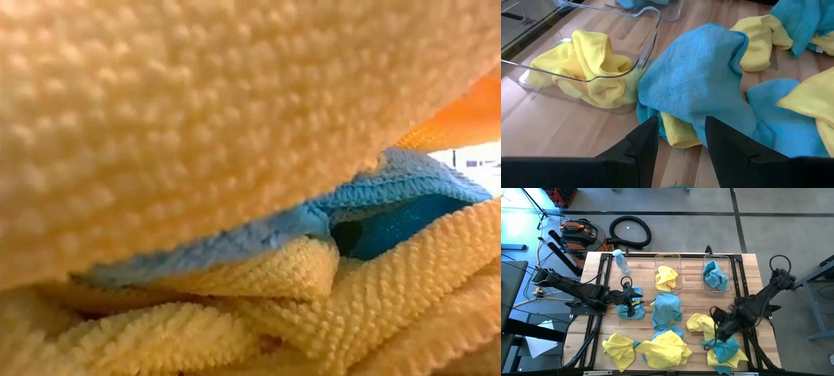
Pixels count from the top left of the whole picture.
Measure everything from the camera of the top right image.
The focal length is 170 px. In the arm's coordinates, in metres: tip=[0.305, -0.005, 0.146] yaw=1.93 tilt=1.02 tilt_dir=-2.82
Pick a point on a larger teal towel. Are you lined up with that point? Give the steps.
Larger teal towel: at (699, 83)
Going straight down, the gripper lands at: (670, 180)
Offset right in the picture: about 0.031 m
Offset up in the picture: about 0.092 m
Picture right, in the arm's axes = (cos(yaw), sin(yaw)) = (cos(1.93), sin(1.93)) = (-0.352, 0.936)
Picture up, in the arm's axes = (-sin(yaw), cos(yaw)) = (-0.936, -0.352)
Move = offset right * picture right + offset up * picture up = 0.031 * (-0.352, 0.936) + 0.092 * (-0.936, -0.352) = (-0.097, -0.003) m
Target = tip + move = (0.305, -0.005) + (-0.097, -0.003) = (0.208, -0.008) m
Distance to move = sqrt((-0.097)^2 + (-0.003)^2) = 0.097 m
Lined up (within 0.02 m)? 0.097 >= 0.02, so no
